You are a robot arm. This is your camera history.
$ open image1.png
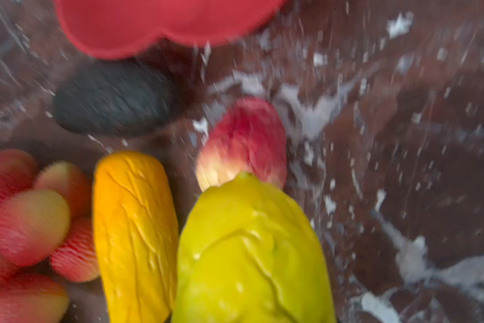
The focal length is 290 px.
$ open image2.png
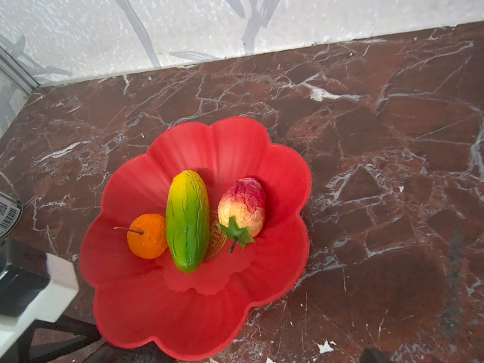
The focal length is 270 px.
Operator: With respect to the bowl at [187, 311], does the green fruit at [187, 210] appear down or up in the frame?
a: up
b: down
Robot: a
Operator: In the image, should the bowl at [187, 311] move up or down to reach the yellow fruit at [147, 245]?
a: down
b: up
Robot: b
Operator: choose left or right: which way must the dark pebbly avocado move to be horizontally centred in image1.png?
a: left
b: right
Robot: b
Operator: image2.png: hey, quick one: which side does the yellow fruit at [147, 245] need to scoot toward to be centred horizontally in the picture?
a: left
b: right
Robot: b
